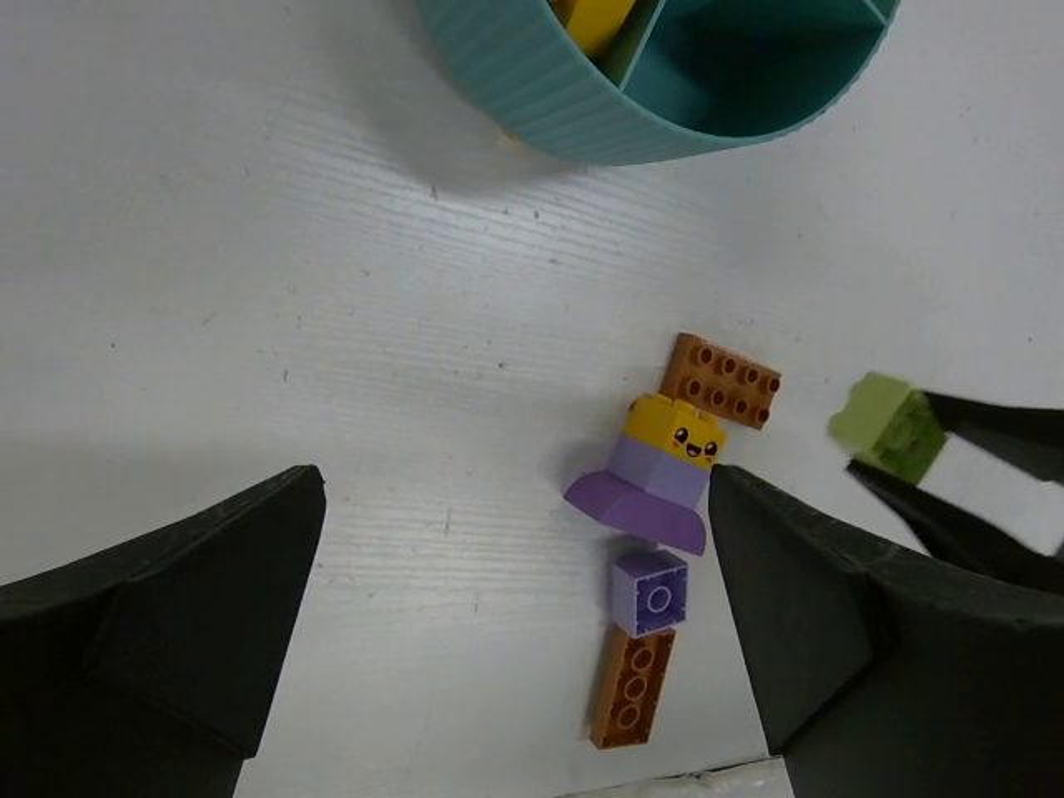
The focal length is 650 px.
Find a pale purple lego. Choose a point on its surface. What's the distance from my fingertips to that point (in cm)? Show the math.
Where the fingertips would meet: pixel (511, 479), depth ≈ 14.9 cm
Pale purple lego: pixel (649, 581), depth ≈ 30.9 cm
Forward = object depth - fingertip depth = 30.9 - 14.9 = 16.0 cm
Right of the fingertips ≈ 5.9 cm
Down from the fingertips ≈ 6.6 cm
Straight-line distance = sqrt(forward^2 + right^2 + down^2) = sqrt(16.0^2 + 5.9^2 + 6.6^2) = 18.3 cm
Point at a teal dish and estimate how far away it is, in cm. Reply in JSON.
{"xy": [700, 75], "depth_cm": 25.1}
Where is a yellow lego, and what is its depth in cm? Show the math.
Pixel: (662, 423)
Edges: (631, 407), (722, 447)
Size in pixels = sqrt((722 - 631)^2 + (447 - 407)^2) = 99 px
Physical size ≈ 4.5 cm
Distance from the camera = focal length * physical size / size in pixels = 650 * 4.5 / 99 = 29.5 cm
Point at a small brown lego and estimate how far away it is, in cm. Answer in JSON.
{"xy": [707, 374], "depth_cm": 31.1}
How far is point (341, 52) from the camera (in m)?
0.22
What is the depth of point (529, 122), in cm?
20.9
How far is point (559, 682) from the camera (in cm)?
32.0
